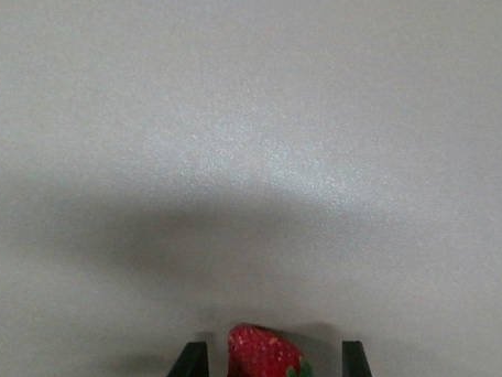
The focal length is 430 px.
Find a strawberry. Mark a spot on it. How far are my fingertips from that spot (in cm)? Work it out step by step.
Where the fingertips would meet: at (275, 359), depth: about 16.4 cm
Strawberry: at (270, 374), depth: about 15.5 cm
Forward = object depth - fingertip depth = 15.5 - 16.4 = -0.9 cm
Right of the fingertips: about -0.1 cm
Down from the fingertips: about 0.2 cm
Total distance = sqrt(forward^2 + right^2 + down^2) = sqrt((-0.9)^2 + (-0.1)^2 + 0.2^2) = 0.9 cm
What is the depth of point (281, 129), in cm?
17.7
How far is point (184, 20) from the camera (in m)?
0.170
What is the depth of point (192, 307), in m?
0.174
